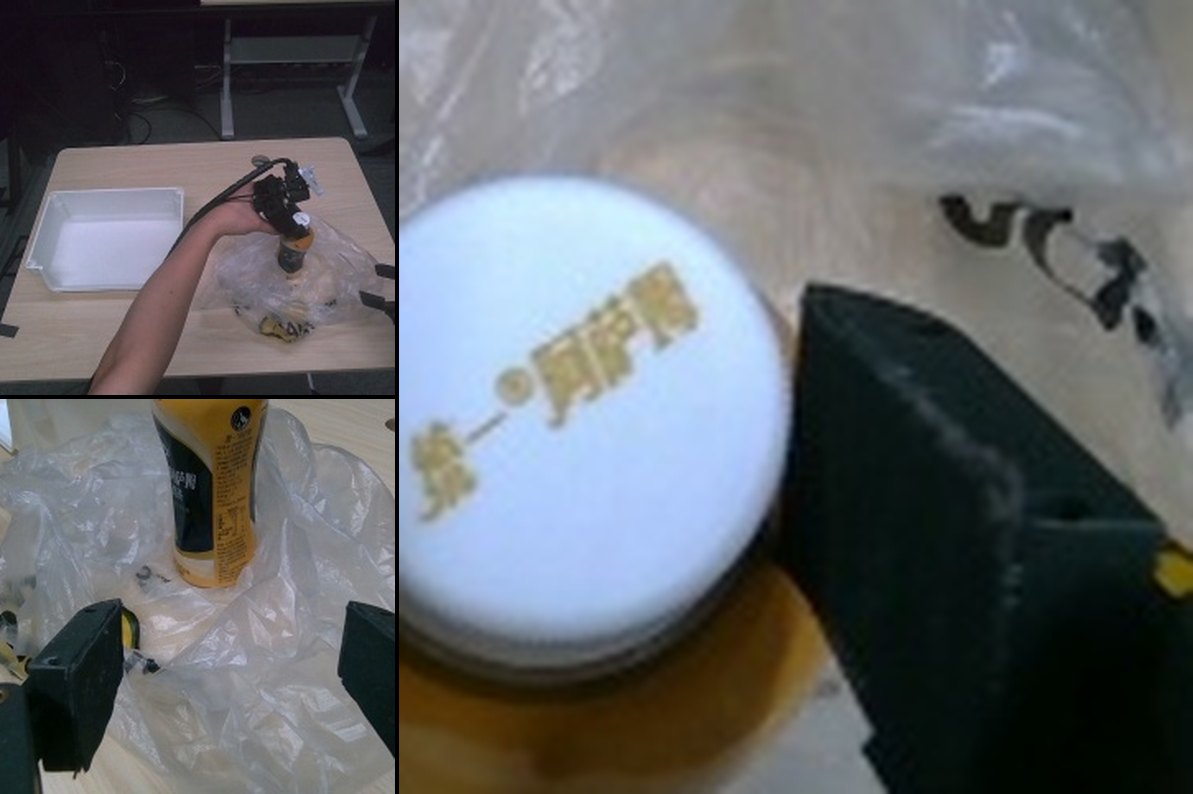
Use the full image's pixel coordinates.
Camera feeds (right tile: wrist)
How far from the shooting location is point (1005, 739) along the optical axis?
3.14 inches

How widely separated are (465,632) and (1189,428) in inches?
6.86

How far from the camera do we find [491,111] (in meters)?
0.207

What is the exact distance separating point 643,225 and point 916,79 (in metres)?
0.137

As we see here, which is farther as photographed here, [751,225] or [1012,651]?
[751,225]

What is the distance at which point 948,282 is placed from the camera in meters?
0.269

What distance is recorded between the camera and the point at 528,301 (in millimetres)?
89

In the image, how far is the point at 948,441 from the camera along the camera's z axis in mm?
83

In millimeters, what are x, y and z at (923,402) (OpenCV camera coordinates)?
(7, 0, 87)

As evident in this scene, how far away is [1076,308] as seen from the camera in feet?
0.879

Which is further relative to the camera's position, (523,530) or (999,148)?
(999,148)

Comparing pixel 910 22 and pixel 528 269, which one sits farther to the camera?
pixel 910 22

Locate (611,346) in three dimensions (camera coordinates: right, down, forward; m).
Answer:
(-0.012, -0.003, 0.090)

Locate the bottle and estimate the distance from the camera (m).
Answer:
(547, 423), 0.087 m

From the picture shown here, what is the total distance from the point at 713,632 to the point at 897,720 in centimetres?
1.6

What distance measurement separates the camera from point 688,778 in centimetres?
9.8

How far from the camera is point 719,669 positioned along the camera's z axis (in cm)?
9.8

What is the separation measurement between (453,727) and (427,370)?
2.5cm
